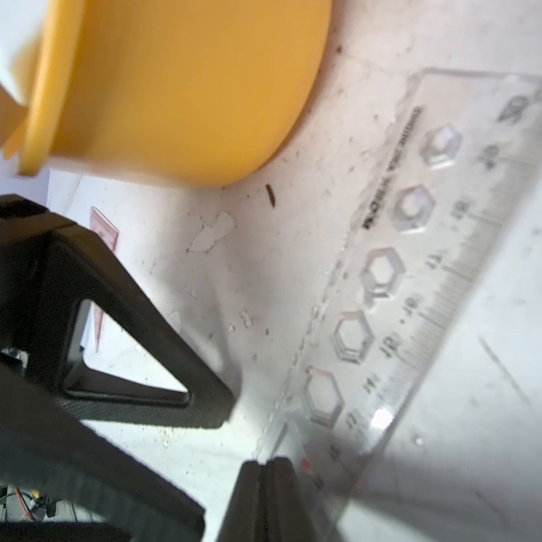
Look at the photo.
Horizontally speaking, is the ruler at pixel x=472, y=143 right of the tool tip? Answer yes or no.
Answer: Yes.
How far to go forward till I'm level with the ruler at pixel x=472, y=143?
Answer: 0.009 m from the fingertips.
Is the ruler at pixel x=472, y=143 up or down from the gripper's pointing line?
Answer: It's up.
